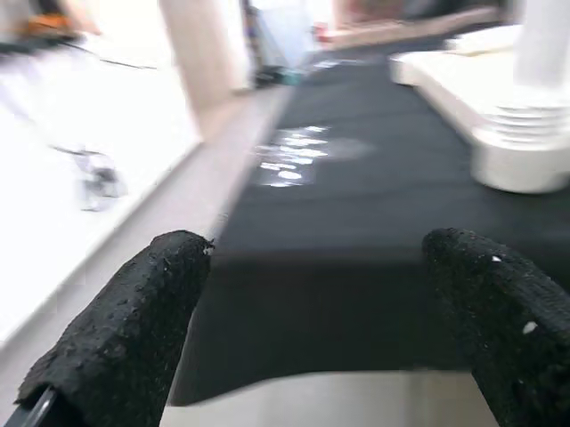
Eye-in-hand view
camera-nearest of the surface at <361, 133> and the surface at <273, 188>: The surface at <273, 188>
camera distance the surface at <341, 110> minus the surface at <533, 270>: 17.4 in
range offset the surface at <275, 309> behind the surface at <465, 284>: 7.9 in
the surface at <276, 164> camera distance: 15.5 in
